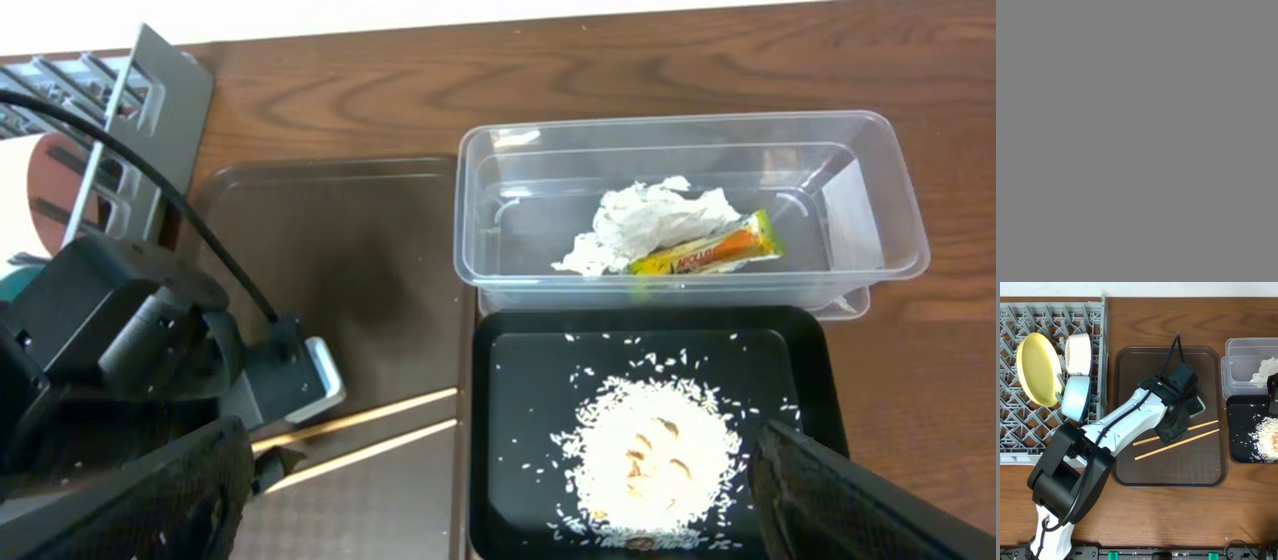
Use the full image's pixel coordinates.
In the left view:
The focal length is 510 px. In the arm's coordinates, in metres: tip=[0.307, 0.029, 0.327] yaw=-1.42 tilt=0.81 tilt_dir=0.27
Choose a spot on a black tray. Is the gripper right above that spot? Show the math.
Black tray: pixel (514, 358)
Going straight down, the gripper lands at: (546, 472)
Gap right in the image ≈ -0.024 m
Gap up in the image ≈ 0.092 m
Image right, in the arm's axes = (cos(yaw), sin(yaw)) = (cos(-1.42), sin(-1.42)) = (0.150, -0.989)
Image up, in the arm's axes = (-sin(yaw), cos(yaw)) = (0.989, 0.150)
Move = gap right × image right + gap up × image up = -0.024 × (0.150, -0.989) + 0.092 × (0.989, 0.150) = (0.087, 0.038) m
Target = tip + move = (0.307, 0.029) + (0.087, 0.038) = (0.394, 0.067) m
Distance to move = √(0.087² + 0.038²) = 0.095 m
Lined up (within 0.02 m)? 0.095 ≥ 0.02, so no
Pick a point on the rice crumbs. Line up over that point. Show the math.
Rice crumbs: pixel (654, 444)
Going straight down, the gripper lands at: (546, 472)
Gap right in the image ≈ 0.086 m
Gap up in the image ≈ 0.021 m
Image right, in the arm's axes = (cos(yaw), sin(yaw)) = (cos(-1.42), sin(-1.42)) = (0.150, -0.989)
Image up, in the arm's axes = (-sin(yaw), cos(yaw)) = (0.989, 0.150)
Move = gap right × image right + gap up × image up = 0.086 × (0.150, -0.989) + 0.021 × (0.989, 0.150) = (0.034, -0.082) m
Target = tip + move = (0.307, 0.029) + (0.034, -0.082) = (0.341, -0.053) m
Distance to move = √(0.034² + (-0.082)²) = 0.089 m
Lined up already (within 0.02 m)? 0.089 ≥ 0.02, so no
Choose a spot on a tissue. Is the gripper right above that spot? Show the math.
Tissue: pixel (646, 226)
Going straight down, the gripper lands at: (546, 472)
Gap right in the image ≈ 0.093 m
Gap up in the image ≈ 0.200 m
Image right, in the arm's axes = (cos(yaw), sin(yaw)) = (cos(-1.42), sin(-1.42)) = (0.150, -0.989)
Image up, in the arm's axes = (-sin(yaw), cos(yaw)) = (0.989, 0.150)
Move = gap right × image right + gap up × image up = 0.093 × (0.150, -0.989) + 0.200 × (0.989, 0.150) = (0.212, -0.062) m
Target = tip + move = (0.307, 0.029) + (0.212, -0.062) = (0.519, -0.033) m
Distance to move = √(0.212² + (-0.062)²) = 0.221 m
Lined up (within 0.02 m)? 0.221 ≥ 0.02, so no
